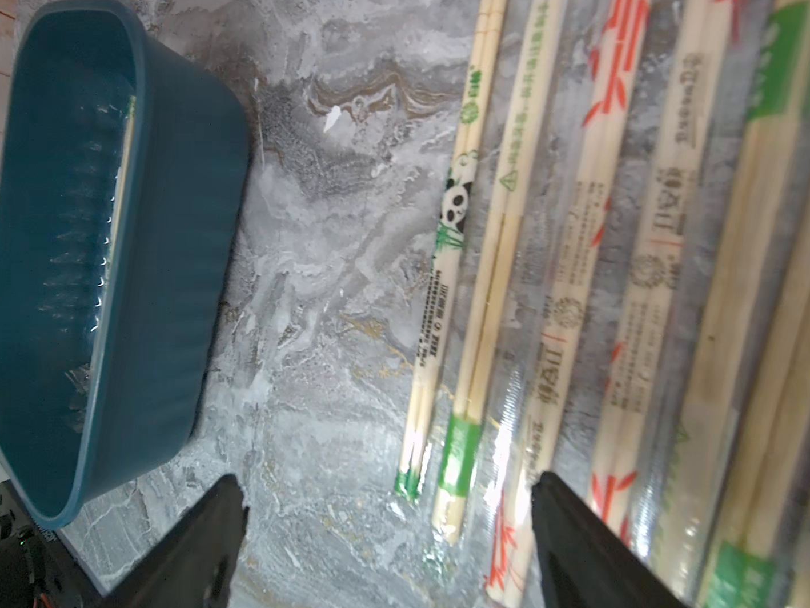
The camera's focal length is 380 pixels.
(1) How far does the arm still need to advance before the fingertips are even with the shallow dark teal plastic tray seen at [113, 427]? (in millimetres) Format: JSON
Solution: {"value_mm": 67}
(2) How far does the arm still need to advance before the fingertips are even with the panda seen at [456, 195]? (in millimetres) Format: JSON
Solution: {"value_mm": 82}
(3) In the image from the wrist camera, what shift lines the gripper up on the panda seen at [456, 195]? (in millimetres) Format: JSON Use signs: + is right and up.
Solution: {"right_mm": 23, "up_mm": 49}
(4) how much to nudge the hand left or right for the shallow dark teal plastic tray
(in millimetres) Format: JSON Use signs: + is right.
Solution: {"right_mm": -130}
